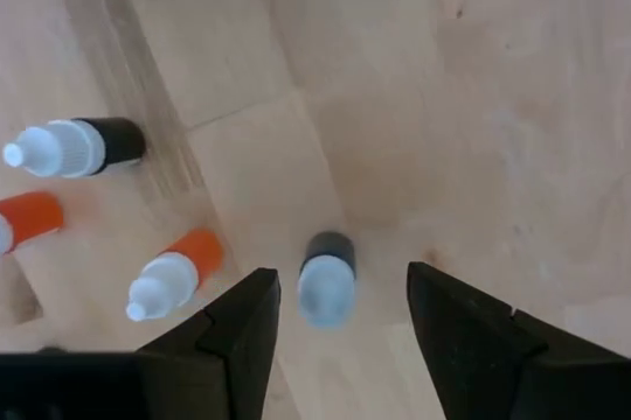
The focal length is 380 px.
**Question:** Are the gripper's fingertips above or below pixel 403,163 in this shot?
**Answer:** below

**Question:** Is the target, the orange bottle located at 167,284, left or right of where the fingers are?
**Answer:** left

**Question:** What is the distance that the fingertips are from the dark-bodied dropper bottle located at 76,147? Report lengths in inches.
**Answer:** 3.4 in

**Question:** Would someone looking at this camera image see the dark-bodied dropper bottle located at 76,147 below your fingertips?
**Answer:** no

